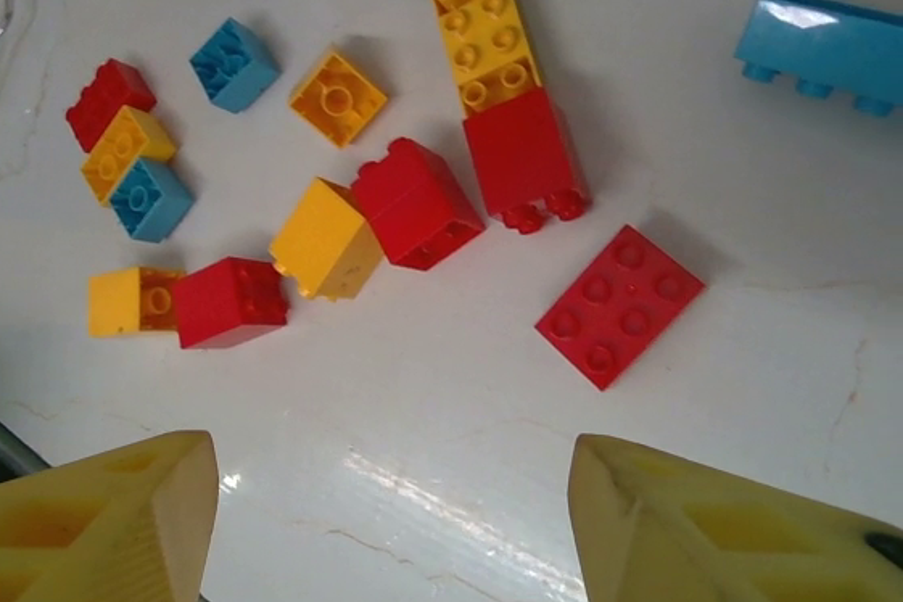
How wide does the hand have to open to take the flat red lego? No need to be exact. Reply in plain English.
Best guess: 3 centimetres.

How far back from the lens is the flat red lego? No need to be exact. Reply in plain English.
Close to 21 centimetres.

